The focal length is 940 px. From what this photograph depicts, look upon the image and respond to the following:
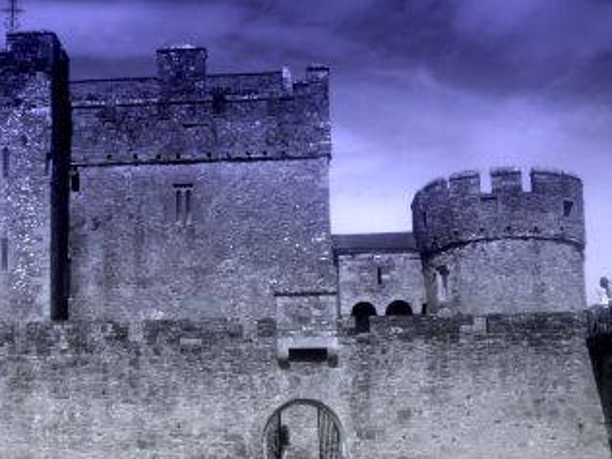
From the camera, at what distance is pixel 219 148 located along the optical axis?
29.7 m

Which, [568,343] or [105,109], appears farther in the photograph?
[105,109]

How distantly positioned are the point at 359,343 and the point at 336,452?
667 centimetres

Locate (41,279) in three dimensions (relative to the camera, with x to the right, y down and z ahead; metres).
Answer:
(-7.71, 1.47, 26.78)

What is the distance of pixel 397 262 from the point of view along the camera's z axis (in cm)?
3198

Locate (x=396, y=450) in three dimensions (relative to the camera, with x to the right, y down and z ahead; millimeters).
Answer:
(1674, 4176, 18160)

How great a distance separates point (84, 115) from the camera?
97.2 feet

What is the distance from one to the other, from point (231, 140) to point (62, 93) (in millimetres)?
5553

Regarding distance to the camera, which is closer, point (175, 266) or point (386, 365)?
point (386, 365)

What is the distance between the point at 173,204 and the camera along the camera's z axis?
29.4 meters

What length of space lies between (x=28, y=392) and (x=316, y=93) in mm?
15222

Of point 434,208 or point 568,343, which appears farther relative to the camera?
point 434,208

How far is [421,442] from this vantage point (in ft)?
59.8

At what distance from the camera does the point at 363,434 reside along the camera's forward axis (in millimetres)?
18150

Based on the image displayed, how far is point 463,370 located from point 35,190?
47.2 feet

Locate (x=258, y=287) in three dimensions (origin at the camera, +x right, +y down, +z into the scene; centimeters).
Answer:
(-146, 178, 2899)

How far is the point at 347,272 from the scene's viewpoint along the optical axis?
3234 centimetres

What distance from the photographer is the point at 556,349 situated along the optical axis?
18735mm

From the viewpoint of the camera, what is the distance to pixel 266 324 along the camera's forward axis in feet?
60.1

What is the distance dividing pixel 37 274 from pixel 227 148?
721cm

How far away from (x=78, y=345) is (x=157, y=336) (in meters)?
1.62
